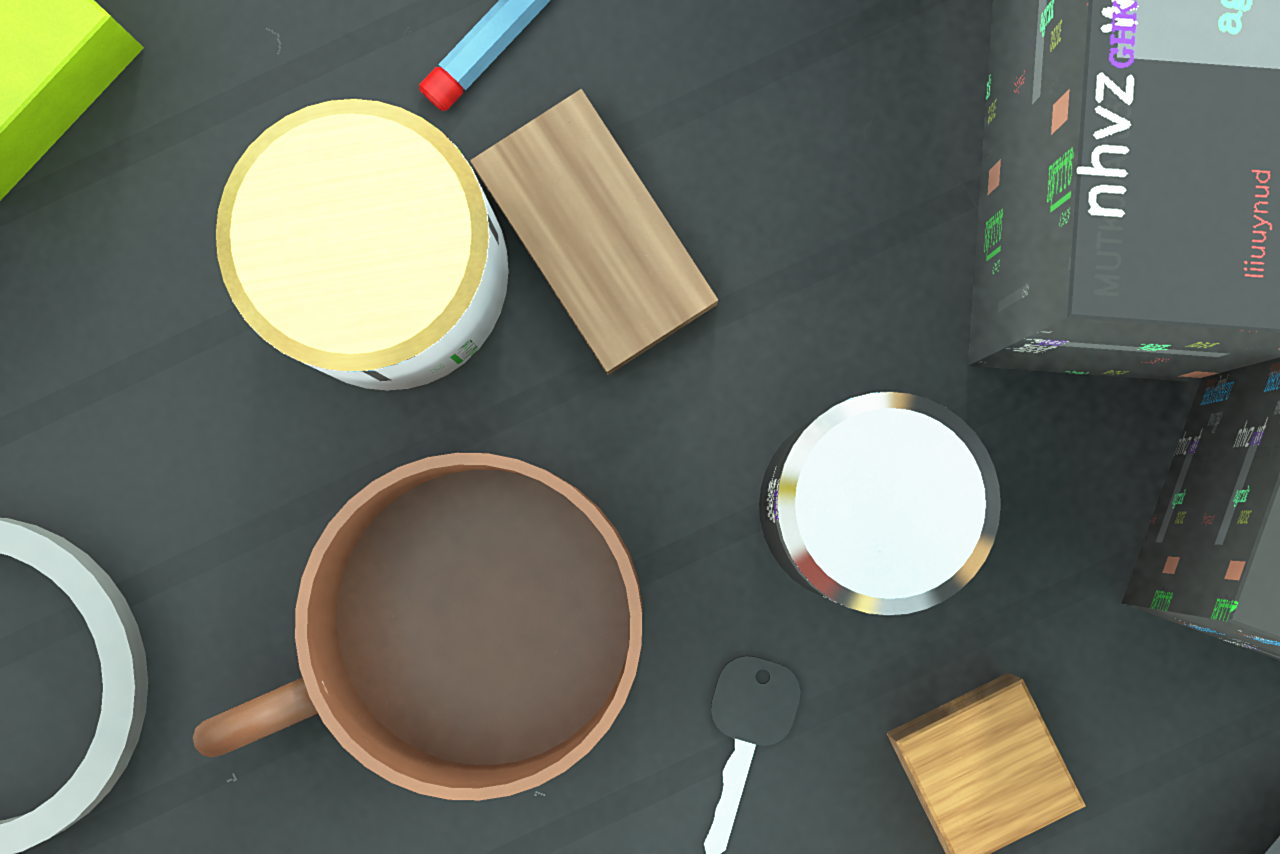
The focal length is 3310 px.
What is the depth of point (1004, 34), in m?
0.879
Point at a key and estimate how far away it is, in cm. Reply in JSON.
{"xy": [749, 727], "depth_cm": 91.1}
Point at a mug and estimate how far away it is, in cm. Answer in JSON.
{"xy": [458, 630], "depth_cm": 91.1}
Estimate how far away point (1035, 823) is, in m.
0.876
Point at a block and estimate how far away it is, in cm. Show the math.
Location: (594, 231)
Edge pixels: (525, 125), (663, 338)
Apparent span = √((663 − 525)² + (338 − 125)²) = 254 px
Real span ≈ 6.9 cm
Distance = focal length × real span ÷ apparent span = 3310 × 6.9 ÷ 254 = 89.9 cm
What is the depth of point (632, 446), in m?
0.916
